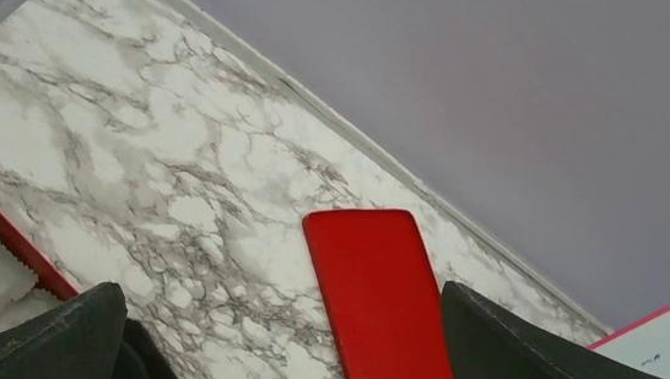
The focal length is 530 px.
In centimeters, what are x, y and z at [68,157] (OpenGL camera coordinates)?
(-26.4, 3.1, -51.2)

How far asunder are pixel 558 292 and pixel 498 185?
0.911 feet

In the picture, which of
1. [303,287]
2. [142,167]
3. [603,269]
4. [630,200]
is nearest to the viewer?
[142,167]

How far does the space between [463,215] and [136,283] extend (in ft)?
1.854

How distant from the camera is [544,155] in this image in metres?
0.783

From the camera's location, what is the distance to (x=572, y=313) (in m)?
0.974

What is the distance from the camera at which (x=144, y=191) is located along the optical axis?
54.8cm

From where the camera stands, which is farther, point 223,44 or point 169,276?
point 223,44

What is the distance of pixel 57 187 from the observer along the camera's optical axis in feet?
1.613

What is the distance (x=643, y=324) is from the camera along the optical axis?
0.678 metres

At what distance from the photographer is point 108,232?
50.4 cm

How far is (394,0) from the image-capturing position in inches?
26.19

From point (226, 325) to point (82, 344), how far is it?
44.0cm

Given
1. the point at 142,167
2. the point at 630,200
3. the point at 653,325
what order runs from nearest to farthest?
1. the point at 142,167
2. the point at 653,325
3. the point at 630,200

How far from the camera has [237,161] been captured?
0.644m

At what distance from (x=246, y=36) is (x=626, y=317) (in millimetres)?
855

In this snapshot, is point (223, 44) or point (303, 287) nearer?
point (303, 287)

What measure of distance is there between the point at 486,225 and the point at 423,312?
25.9 centimetres

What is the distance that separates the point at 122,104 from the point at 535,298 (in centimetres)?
72.9

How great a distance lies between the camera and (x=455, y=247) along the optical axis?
84.0 cm

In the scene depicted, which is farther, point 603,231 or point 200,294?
point 603,231

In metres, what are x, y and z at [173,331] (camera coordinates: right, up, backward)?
(-0.157, -0.138, -0.499)

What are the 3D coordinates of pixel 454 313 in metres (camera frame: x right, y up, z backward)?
(0.031, -0.032, -0.137)
